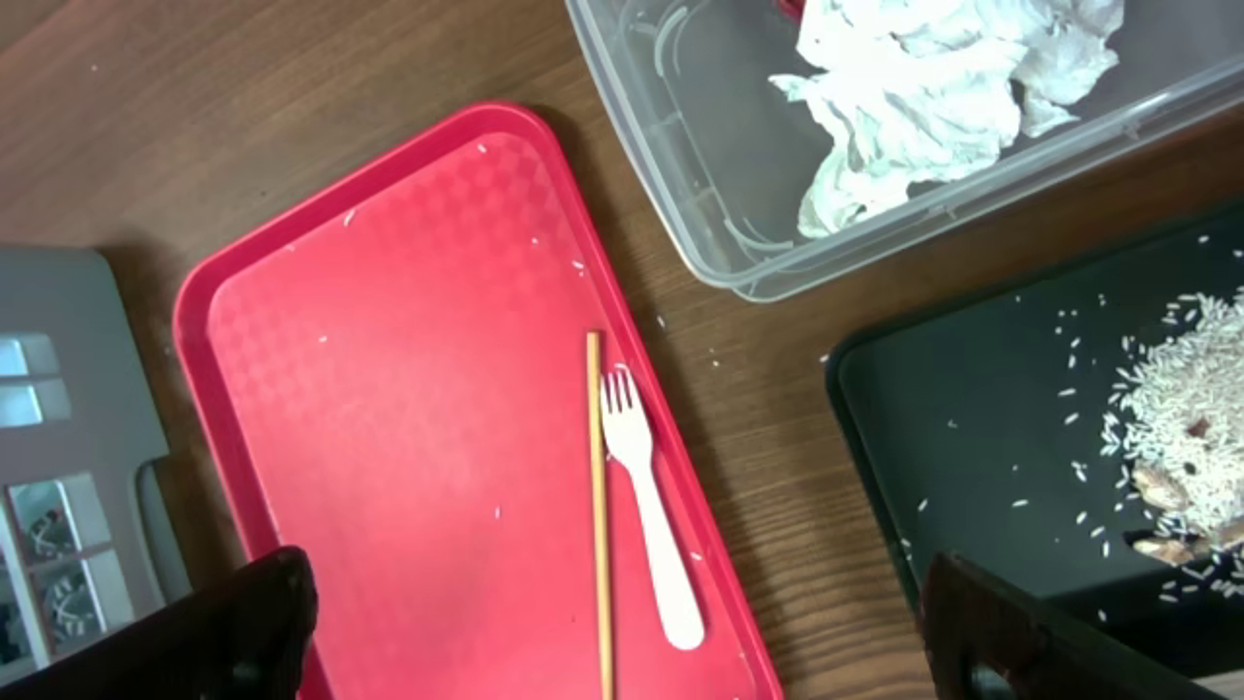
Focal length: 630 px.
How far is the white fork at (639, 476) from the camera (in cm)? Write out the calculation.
Actual size ≈ 15.9 cm
Edge pixels: (609, 373), (690, 647)
Size in pixels = sqrt((690 - 609)^2 + (647 - 373)^2) = 286 px
Distance from the camera = focal length * actual size / size in pixels = 630 * 15.9 / 286 = 35.0 cm
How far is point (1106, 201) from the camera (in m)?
0.302
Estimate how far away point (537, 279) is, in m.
0.374
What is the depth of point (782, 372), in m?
0.342
